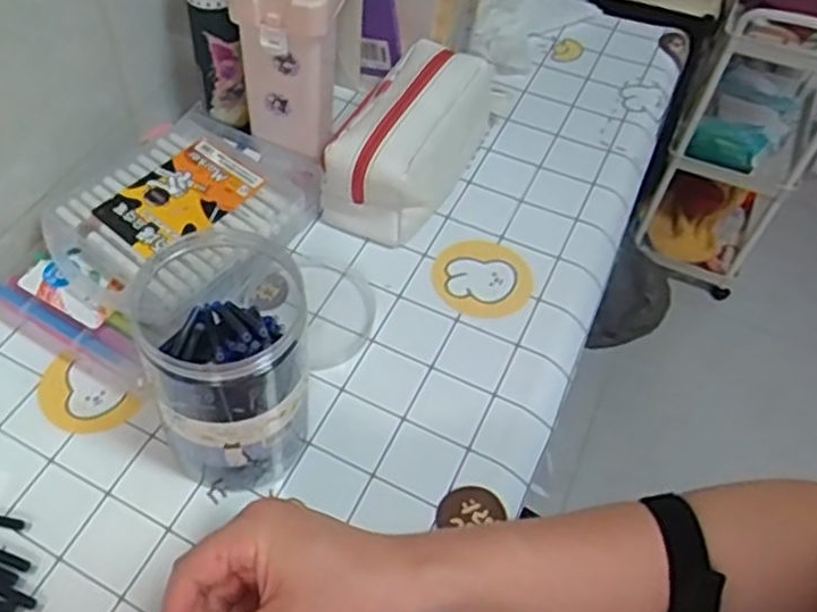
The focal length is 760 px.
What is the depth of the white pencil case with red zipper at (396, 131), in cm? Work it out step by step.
Opposite edges: (470, 54), (344, 231)
Physical size ≈ 18.9 cm
Apparent size = √((470 − 344)² + (231 − 54)²) = 217 px
Depth = focal length × physical size ÷ apparent size = 760 × 18.9 ÷ 217 = 66.2 cm
